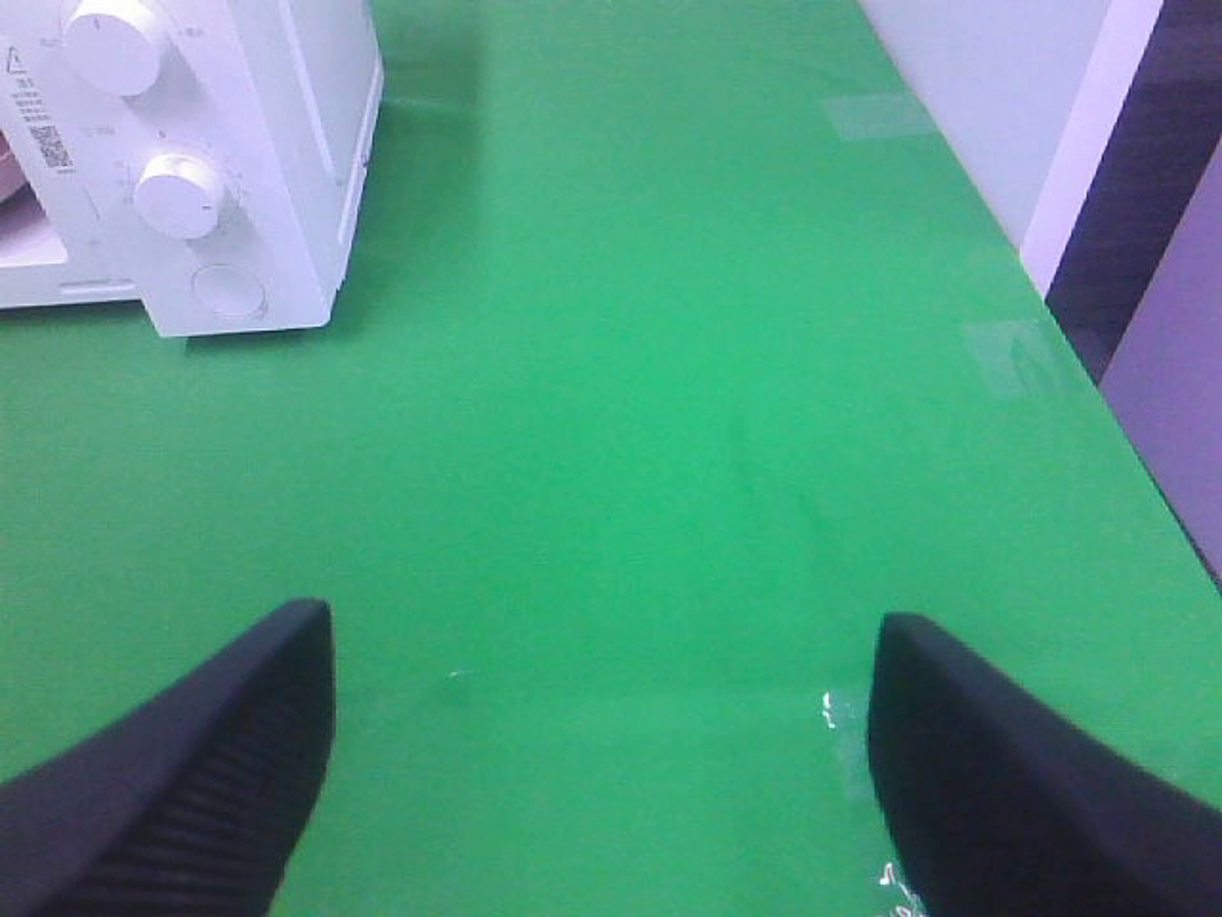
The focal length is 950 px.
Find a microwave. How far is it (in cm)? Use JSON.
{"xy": [188, 138], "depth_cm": 42.7}
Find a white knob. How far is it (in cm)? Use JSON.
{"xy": [117, 42], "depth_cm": 38.0}
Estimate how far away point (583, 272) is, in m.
0.565
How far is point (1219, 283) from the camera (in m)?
1.073
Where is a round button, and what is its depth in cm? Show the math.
Position in the image: (231, 291)
Opposite edges: (195, 291), (264, 291)
Apparent span = 264 - 195 = 69 px
Physical span ~ 3.3 cm
Depth = focal length * physical span / apparent span = 950 * 3.3 / 69 = 45.4 cm
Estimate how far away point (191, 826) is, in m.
0.079
